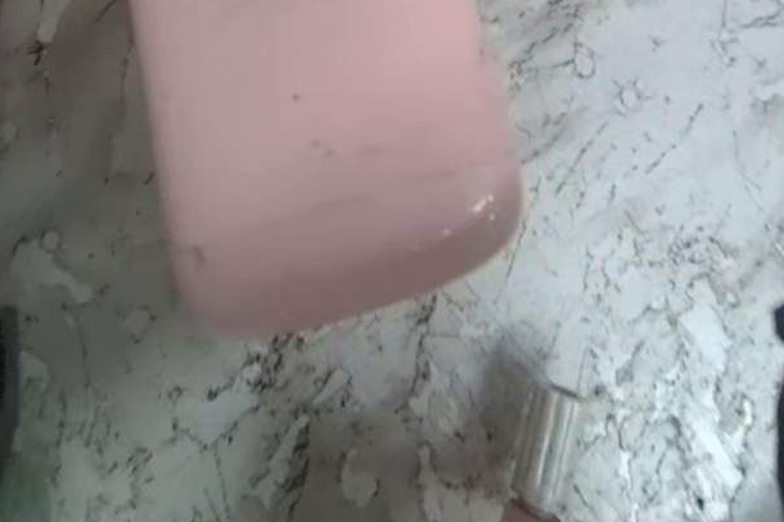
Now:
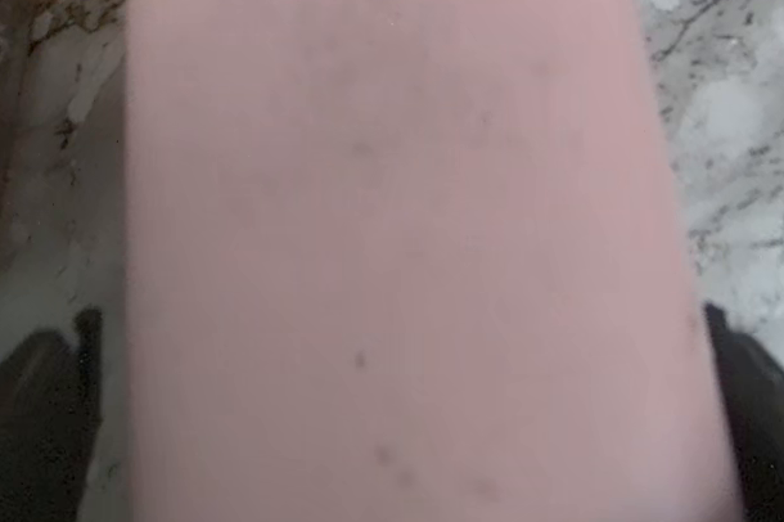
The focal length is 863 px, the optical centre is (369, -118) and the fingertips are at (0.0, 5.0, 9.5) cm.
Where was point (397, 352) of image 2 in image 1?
[316, 89]
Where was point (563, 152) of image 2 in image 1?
out of view
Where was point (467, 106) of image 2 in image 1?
out of view
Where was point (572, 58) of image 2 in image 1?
out of view
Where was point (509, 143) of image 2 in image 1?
out of view
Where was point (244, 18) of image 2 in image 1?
out of view
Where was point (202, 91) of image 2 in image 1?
out of view
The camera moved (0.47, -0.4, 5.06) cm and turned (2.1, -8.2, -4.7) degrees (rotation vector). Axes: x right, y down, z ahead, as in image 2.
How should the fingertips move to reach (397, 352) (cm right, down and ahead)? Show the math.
Same point in image 1: (316, 89)
Lens distortion: small
With the camera's turn undone = (316, 89) rotated by (-2.1, 8.2, 4.7) degrees = (421, 123)
Shift in y = 123 - 352 = -229 px
Pixels from centre = 123 - (-118) = 241 px
Depth = (focal length * move down - pixels from centre * move ahead) / shift = (863 * (-0.4) - 241 * 5.06) / (-229) = (-345.2 - 1219.46) / (-229) = -1564.66 / (-229) = 6.8 cm
Right of the camera ~ 0.2 cm
Down from the camera ~ 3.5 cm
From the fingertips = (right, down, depth) - fingertips = (0.2, 3.5, 6.8) - (0.0, 5.0, 9.5) = (0.2, -1.5, -2.7) cm
Between the fingers? no
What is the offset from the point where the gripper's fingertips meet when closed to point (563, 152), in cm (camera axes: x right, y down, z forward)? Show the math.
Same point in image 1: out of view, so can't triangulate
Estimated depth ~ 7.6 cm
Right of the camera ~ 1.7 cm
Down from the camera ~ 2.2 cm
From the fingertips = (right, down, depth) - fingertips = (1.7, 2.2, 7.6) - (0.0, 5.0, 9.5) = (1.7, -2.8, -1.9) cm
Between the fingers? no
